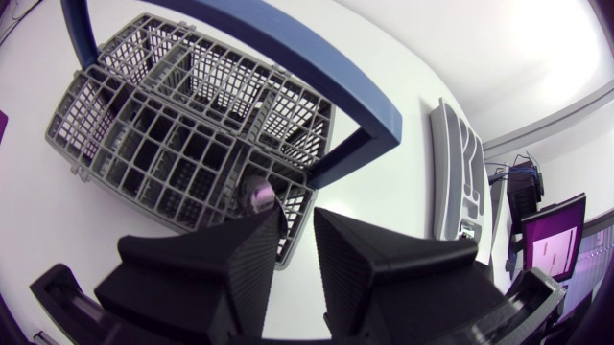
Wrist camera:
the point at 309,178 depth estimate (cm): 15
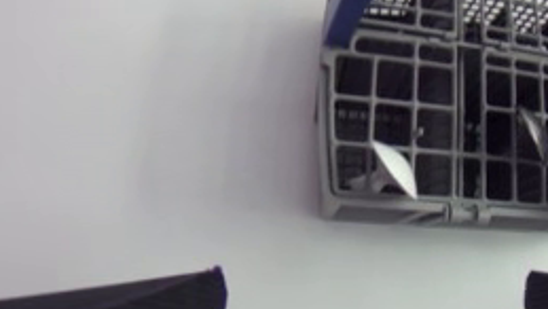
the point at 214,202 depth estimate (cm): 30
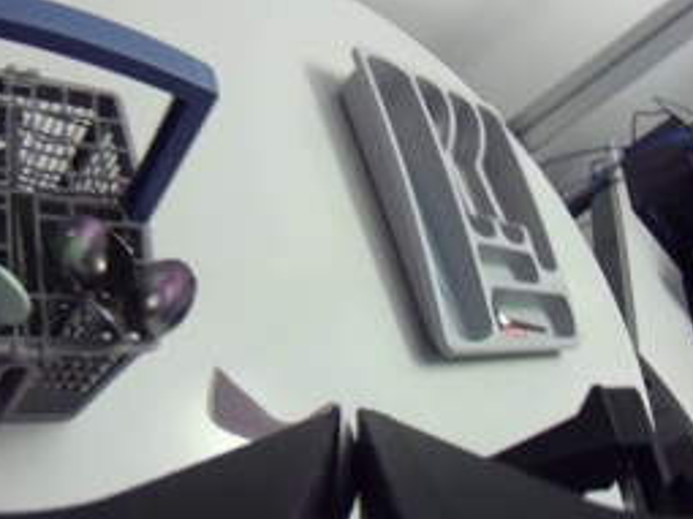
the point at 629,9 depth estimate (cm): 115
